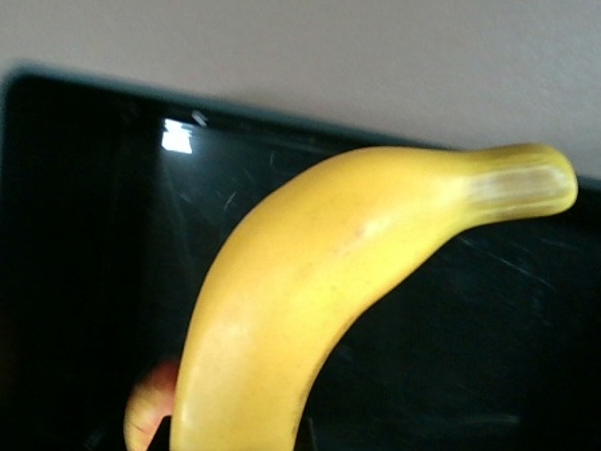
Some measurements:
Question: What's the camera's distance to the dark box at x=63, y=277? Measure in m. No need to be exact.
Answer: 0.26 m

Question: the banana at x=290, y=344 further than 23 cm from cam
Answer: no

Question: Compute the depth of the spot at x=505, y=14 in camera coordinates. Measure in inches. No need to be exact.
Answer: 11 in

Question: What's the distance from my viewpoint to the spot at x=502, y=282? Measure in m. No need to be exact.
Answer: 0.29 m

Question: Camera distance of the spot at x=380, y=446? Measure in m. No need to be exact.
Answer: 0.31 m

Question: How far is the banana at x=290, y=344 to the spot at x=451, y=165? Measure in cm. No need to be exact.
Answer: 6 cm

